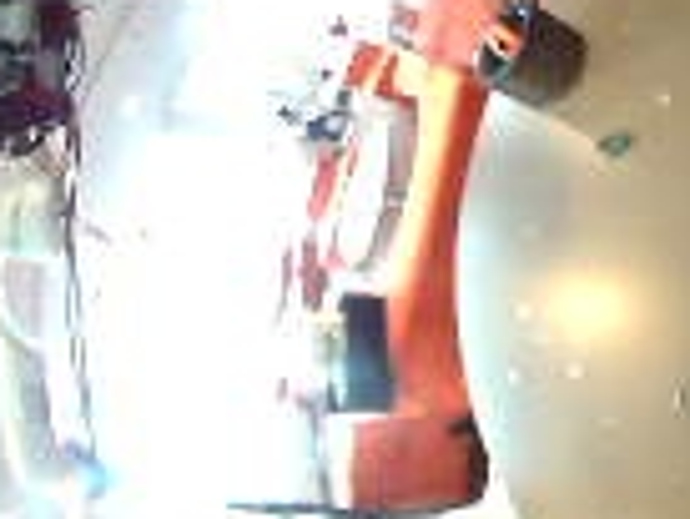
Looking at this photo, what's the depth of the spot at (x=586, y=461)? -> About 28.8 cm from the camera.
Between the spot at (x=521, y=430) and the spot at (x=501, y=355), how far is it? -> About 9.7 cm, straight-line.
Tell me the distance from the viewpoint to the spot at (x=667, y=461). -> It's roughly 20.3 cm from the lens.
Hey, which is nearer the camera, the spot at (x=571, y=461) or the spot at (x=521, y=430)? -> The spot at (x=571, y=461) is closest.
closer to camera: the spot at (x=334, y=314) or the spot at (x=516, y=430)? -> The spot at (x=516, y=430).
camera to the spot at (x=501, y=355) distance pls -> The camera is 44.3 cm from the spot at (x=501, y=355).
